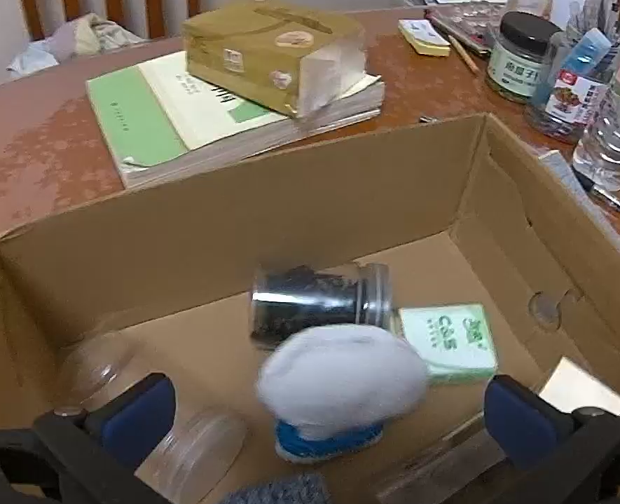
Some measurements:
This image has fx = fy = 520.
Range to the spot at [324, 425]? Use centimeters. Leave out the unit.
23.1

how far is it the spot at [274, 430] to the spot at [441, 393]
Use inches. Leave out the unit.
3.9

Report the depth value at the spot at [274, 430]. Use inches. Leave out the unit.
10.7

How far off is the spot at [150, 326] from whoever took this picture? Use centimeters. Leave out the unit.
30.4

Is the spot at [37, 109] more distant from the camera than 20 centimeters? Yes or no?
Yes.

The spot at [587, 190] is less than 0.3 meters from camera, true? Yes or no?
No.

